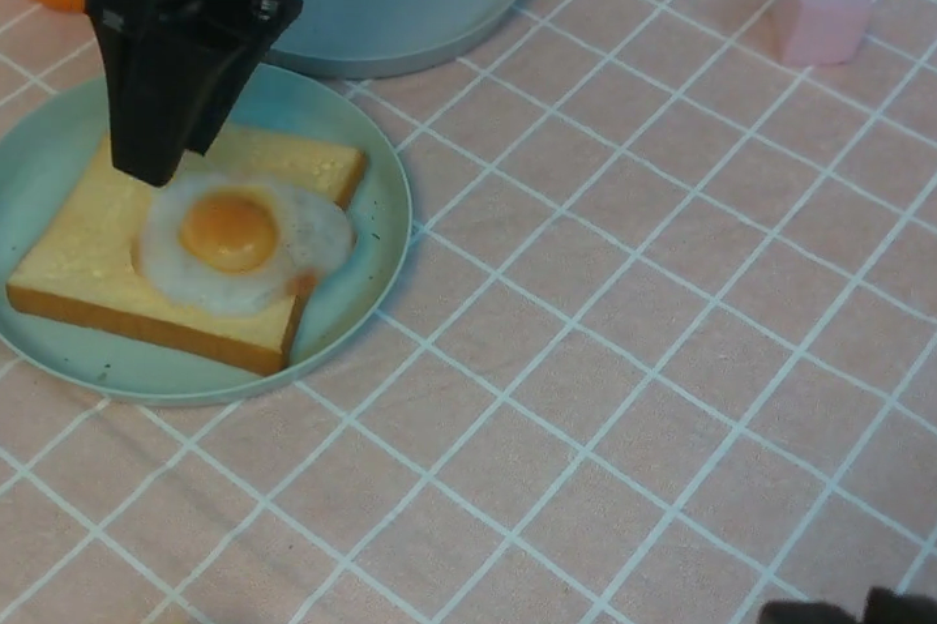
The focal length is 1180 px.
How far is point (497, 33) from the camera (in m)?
0.589
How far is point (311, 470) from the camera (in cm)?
45.2
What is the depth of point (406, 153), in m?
0.544
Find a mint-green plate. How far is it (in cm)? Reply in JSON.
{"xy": [28, 174], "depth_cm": 52.5}
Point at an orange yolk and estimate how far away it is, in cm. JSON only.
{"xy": [231, 236], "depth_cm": 47.5}
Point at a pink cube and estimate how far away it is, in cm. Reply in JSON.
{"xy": [822, 8], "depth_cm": 54.9}
